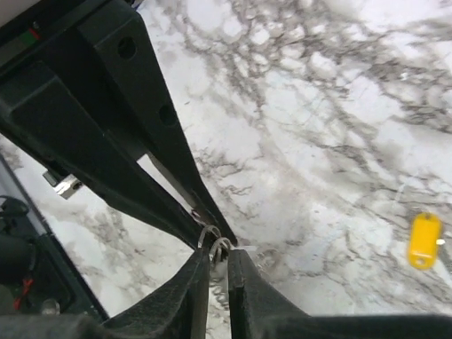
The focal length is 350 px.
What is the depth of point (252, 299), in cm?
8.8
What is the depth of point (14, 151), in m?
0.527
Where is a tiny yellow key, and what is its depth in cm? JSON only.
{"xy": [425, 230], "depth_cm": 29.6}
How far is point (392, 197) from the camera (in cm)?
31.8
